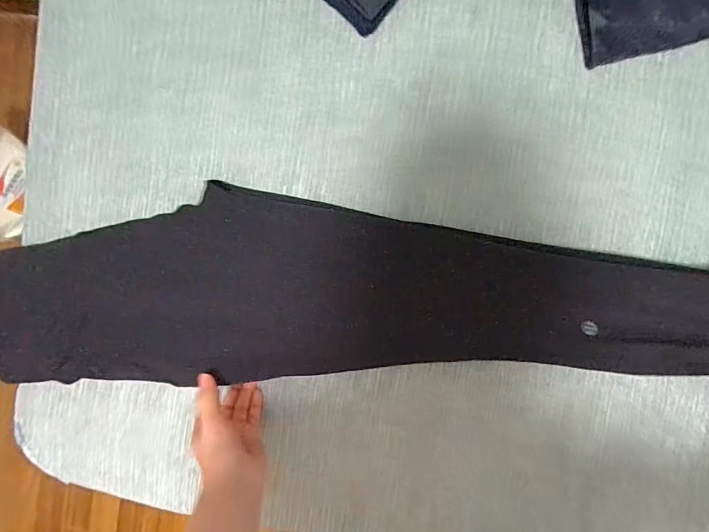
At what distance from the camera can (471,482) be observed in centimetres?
45.3

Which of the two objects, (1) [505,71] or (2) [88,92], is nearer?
(1) [505,71]

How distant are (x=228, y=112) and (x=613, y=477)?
59.4cm

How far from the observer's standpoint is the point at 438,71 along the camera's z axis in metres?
0.447

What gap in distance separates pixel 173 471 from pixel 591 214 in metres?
0.569

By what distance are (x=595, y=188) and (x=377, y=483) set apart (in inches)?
16.19

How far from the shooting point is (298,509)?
0.487 meters

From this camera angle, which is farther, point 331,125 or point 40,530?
point 40,530

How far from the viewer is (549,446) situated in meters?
0.430

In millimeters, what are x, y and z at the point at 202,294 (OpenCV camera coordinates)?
(-169, 32, 486)

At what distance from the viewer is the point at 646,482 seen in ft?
1.372

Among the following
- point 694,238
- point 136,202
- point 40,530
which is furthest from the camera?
point 40,530

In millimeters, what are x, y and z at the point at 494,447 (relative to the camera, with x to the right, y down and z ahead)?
(158, 203, 446)

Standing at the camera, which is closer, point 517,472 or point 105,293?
point 517,472

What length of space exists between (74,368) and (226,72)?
38.2cm

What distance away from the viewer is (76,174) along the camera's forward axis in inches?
20.61

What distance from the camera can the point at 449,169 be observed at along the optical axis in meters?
0.445

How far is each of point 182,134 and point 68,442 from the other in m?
0.398

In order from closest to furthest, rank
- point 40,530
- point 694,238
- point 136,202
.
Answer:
point 694,238
point 136,202
point 40,530

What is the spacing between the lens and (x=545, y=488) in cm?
43.1

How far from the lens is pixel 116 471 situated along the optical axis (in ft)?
1.749

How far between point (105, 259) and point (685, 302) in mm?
640

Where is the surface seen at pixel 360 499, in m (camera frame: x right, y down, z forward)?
(0.009, 0.269, 0.476)
